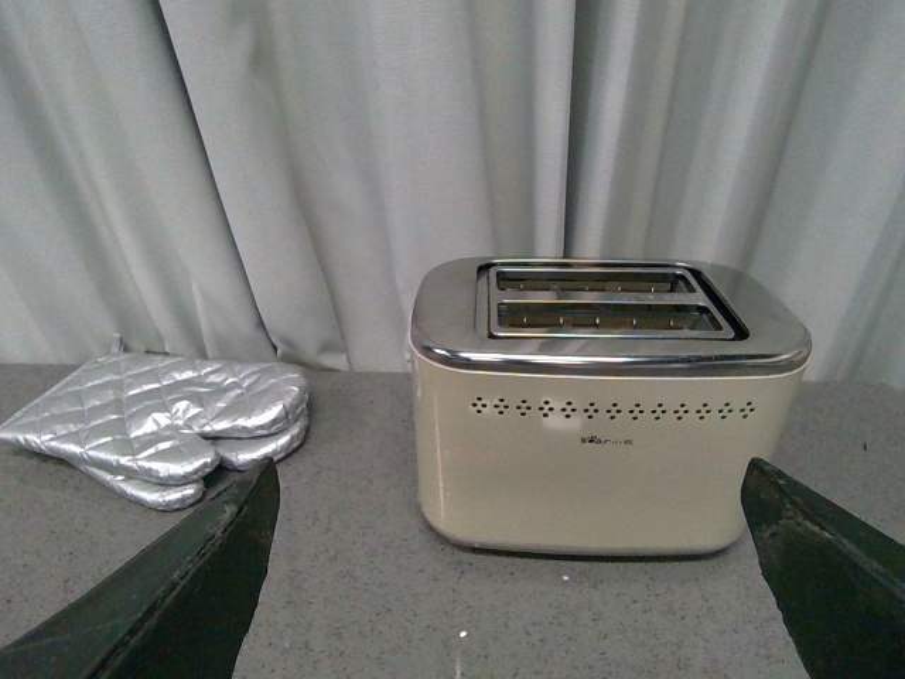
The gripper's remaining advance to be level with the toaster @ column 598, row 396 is 0.192 m.
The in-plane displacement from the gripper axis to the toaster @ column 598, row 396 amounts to 0.076 m to the right and 0.119 m down.
